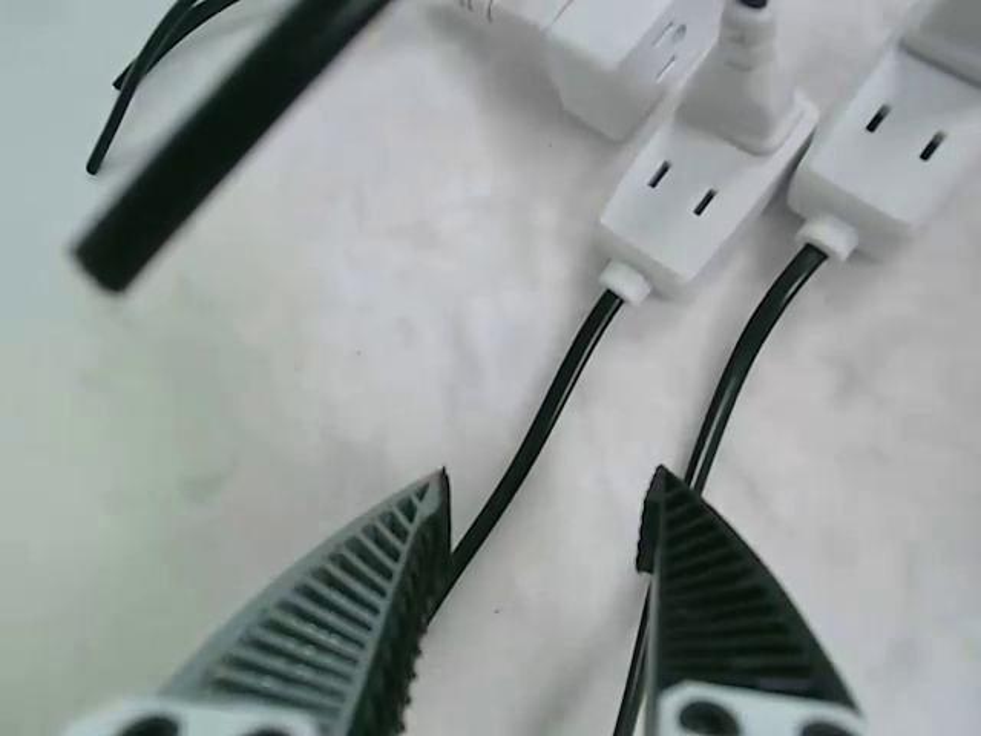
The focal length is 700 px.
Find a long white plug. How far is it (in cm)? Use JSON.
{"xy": [891, 154], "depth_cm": 12.7}
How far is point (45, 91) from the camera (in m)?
0.203
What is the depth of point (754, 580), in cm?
10.5
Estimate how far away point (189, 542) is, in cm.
17.1
